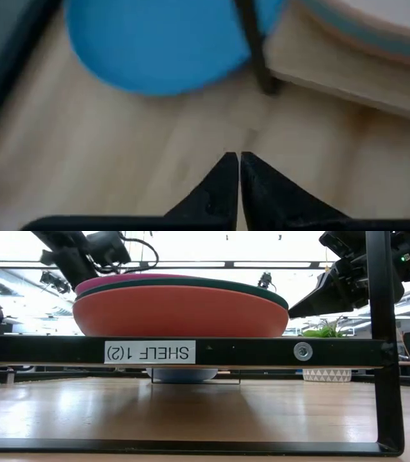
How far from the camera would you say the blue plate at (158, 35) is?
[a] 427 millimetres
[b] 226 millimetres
[b]
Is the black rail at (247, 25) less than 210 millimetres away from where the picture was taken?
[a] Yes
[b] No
[a]
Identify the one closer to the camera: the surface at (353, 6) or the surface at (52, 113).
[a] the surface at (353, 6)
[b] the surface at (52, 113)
[a]
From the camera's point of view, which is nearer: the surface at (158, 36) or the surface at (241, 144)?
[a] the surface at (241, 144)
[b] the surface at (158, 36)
[a]
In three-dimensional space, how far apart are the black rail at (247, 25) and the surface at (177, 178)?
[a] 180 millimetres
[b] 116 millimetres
[b]
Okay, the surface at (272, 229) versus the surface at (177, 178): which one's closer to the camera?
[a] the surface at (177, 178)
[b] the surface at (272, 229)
[b]
